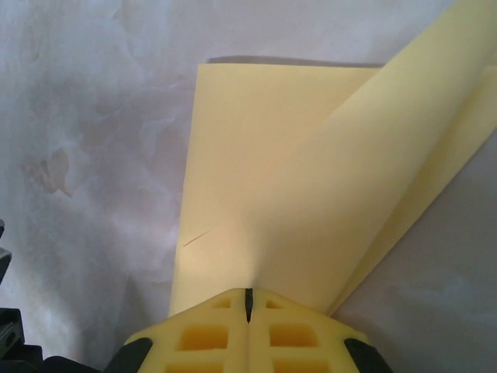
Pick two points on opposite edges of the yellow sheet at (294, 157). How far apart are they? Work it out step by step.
Actual span: about 8.3 cm
Edge pixels: (188, 159), (470, 155)
Apparent span = sqrt((470 - 188)^2 + (159 - 155)^2) = 282 px
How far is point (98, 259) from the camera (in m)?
0.15
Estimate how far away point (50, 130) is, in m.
0.18
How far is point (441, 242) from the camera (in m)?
0.07
